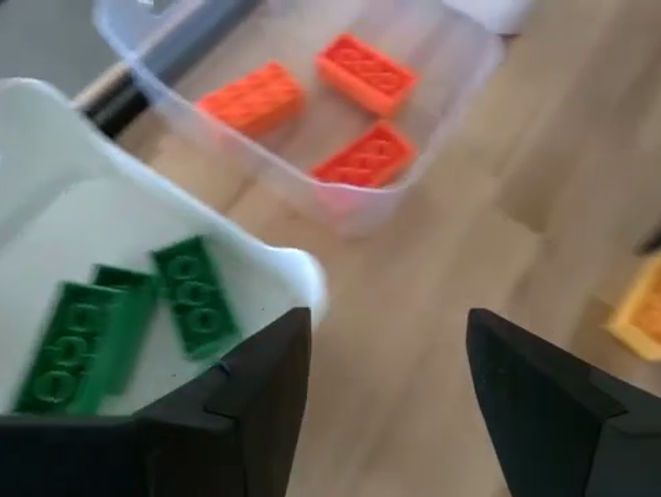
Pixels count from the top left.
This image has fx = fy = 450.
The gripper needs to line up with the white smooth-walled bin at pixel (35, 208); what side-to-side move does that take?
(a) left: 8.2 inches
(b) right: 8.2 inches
a
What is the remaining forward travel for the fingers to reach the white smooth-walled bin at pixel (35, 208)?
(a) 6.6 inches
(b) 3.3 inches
a
